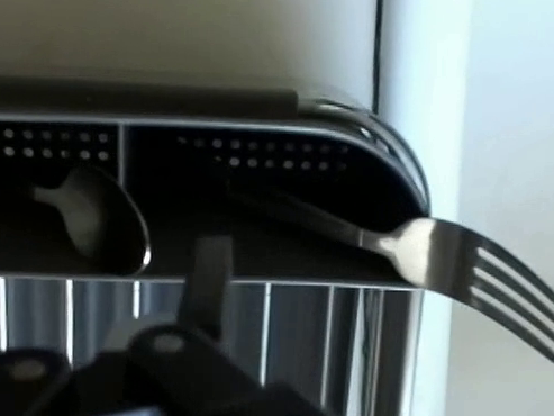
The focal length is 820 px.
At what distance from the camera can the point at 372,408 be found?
0.368 m

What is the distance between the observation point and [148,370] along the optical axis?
0.372 feet

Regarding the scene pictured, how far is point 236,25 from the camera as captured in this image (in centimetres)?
39.9

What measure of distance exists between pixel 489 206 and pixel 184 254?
0.414 meters

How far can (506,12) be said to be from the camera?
0.593 metres

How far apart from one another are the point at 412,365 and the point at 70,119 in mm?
166

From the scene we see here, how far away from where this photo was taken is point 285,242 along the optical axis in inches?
11.51

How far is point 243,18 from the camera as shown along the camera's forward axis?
15.70 inches

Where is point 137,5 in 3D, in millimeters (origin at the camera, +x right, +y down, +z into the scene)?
(-67, -98, 392)

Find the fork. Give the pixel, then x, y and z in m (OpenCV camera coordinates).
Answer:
(428,251), at (0.050, 0.014, 0.271)

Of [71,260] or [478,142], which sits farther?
[478,142]

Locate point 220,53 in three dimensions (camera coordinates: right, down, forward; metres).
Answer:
(-0.028, -0.076, 0.402)

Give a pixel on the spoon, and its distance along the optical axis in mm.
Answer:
(98, 222), 272 mm

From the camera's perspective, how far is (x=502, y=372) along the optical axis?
2.236 ft

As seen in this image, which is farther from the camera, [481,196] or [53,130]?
[481,196]

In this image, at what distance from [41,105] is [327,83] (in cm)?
18.6

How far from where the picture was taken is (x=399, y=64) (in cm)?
40.2

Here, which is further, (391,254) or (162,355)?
(391,254)

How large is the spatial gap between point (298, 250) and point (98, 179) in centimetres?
7.3
